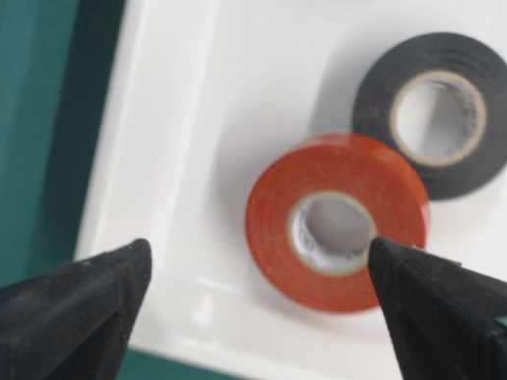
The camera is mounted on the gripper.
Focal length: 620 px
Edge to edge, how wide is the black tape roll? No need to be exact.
64 mm.
